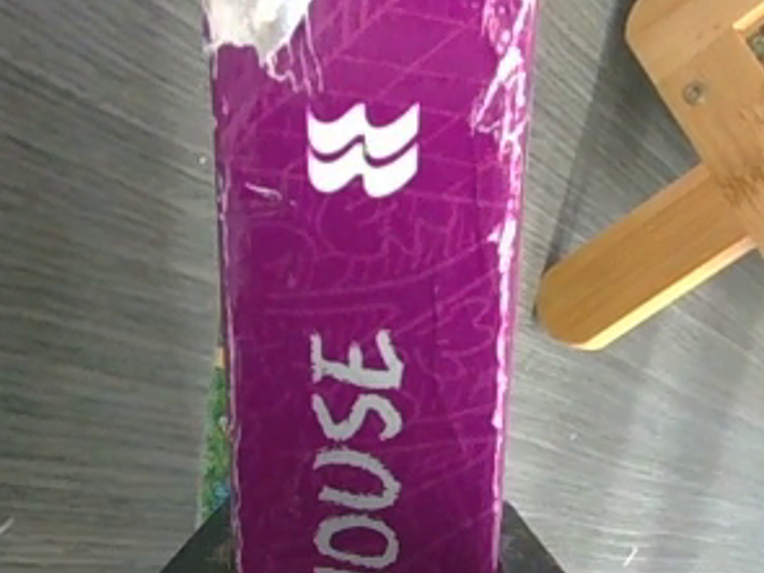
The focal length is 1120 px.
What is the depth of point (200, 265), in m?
0.245
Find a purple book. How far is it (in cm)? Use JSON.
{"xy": [369, 3], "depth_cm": 7.6}
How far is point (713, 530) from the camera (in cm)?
58.3
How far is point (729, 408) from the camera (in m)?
0.560
